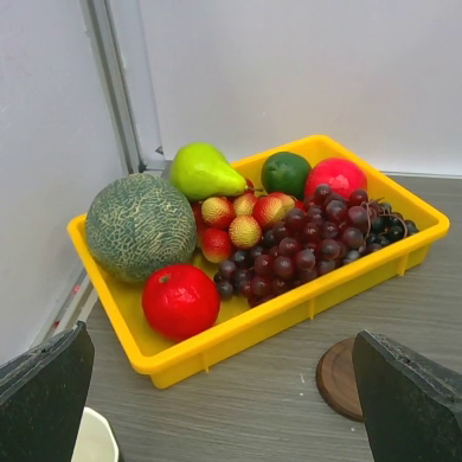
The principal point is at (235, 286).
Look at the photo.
Quick one: the netted green melon relative to the gripper fingertips, in inches, axes x right, y down, z forward? Answer: [-3.5, -3.3, 12.3]
